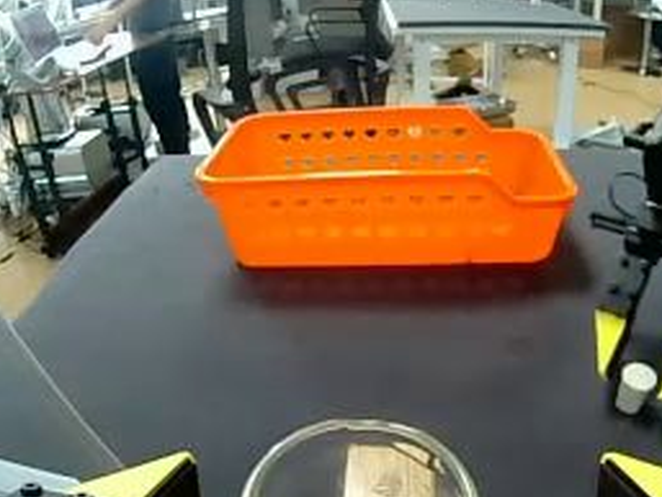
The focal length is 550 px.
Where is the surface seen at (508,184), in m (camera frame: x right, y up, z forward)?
(0.174, 0.064, 0.516)

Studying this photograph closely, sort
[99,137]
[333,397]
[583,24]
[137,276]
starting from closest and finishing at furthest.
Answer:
[333,397]
[137,276]
[583,24]
[99,137]

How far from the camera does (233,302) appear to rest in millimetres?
422

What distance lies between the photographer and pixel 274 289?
1.414 ft

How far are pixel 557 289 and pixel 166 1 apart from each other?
210.1 centimetres

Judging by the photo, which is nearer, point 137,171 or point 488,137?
point 488,137

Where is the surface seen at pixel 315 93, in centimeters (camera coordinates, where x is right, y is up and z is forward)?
(-4.8, 42.5, 146.8)

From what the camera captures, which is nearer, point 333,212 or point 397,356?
point 397,356

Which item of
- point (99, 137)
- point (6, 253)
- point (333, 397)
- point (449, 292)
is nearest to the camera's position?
point (333, 397)

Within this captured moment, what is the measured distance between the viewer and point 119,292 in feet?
1.475

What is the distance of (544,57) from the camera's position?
4.248 metres

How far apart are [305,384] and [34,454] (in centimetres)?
19.0

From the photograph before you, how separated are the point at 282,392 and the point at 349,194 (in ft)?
0.491

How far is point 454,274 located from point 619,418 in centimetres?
17.9

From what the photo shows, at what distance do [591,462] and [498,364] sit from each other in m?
0.094

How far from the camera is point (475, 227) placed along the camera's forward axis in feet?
1.326

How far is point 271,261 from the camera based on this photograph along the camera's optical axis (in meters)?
0.451

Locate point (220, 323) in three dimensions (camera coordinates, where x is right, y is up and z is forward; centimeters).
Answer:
(-8.4, -5.5, 40.3)

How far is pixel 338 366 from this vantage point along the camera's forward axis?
35.2 centimetres

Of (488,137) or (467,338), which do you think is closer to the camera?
(467,338)

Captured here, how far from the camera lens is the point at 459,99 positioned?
233.2 cm

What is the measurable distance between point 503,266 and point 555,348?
10.1 centimetres

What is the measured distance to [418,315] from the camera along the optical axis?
15.25 inches
